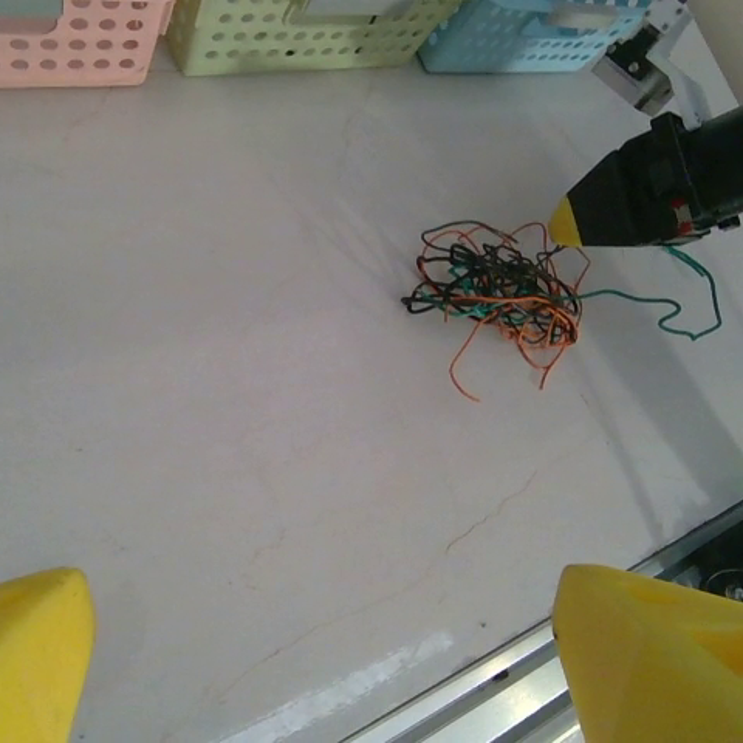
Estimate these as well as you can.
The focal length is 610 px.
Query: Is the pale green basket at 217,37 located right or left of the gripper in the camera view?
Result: Left
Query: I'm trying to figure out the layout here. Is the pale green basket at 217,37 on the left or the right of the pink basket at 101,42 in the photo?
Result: Right
